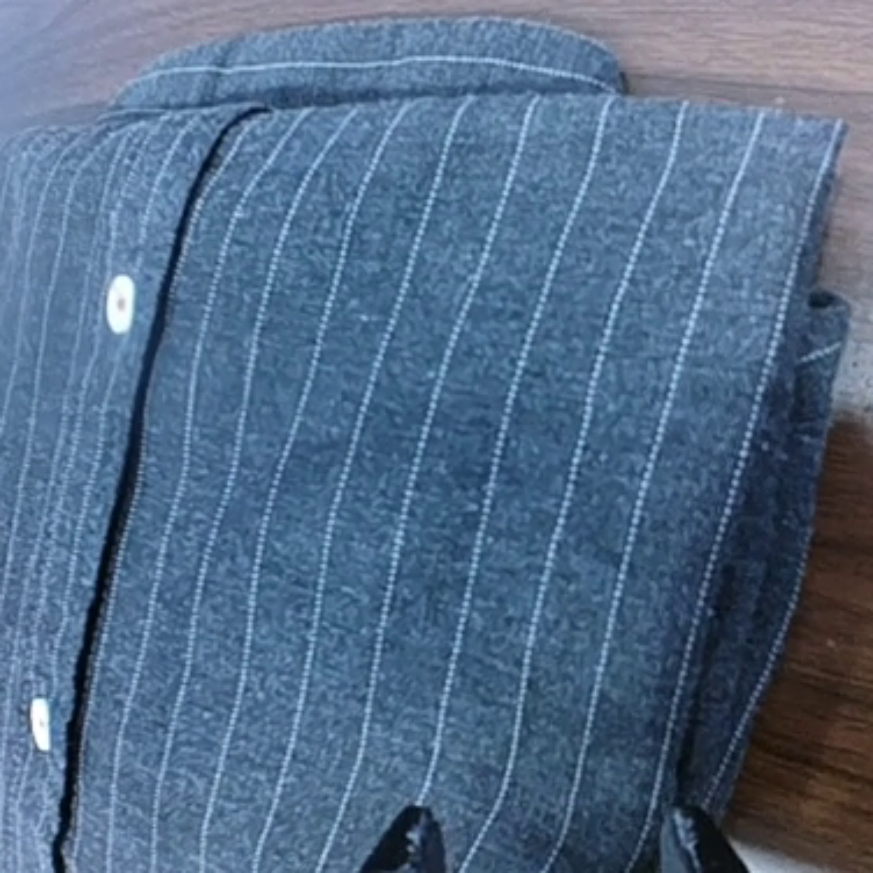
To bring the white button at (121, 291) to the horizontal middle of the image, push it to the right.
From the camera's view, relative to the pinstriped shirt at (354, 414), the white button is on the left.
